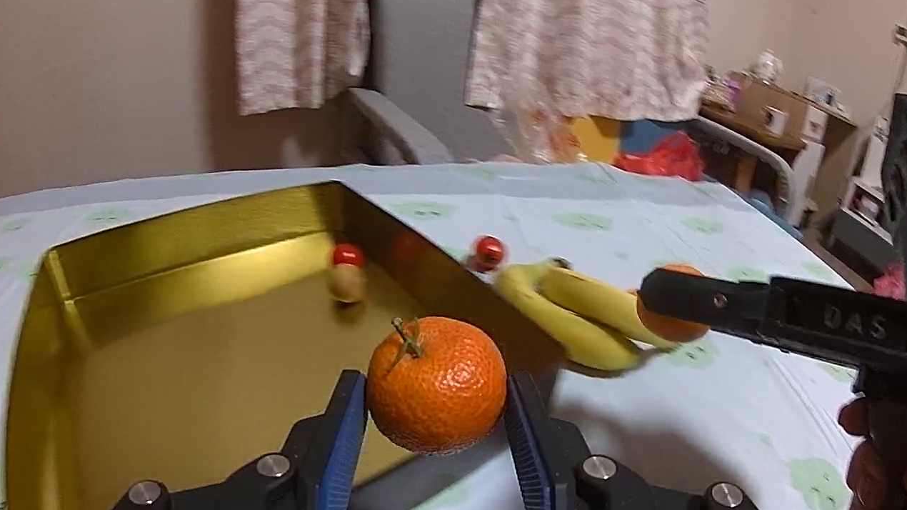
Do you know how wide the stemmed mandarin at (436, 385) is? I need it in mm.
36 mm

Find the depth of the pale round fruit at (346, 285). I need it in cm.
30.7 cm

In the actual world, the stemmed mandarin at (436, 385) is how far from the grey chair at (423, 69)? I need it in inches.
41.6 in

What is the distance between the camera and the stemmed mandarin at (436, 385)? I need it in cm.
10.2 cm

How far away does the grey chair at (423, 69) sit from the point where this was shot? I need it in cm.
102.2 cm

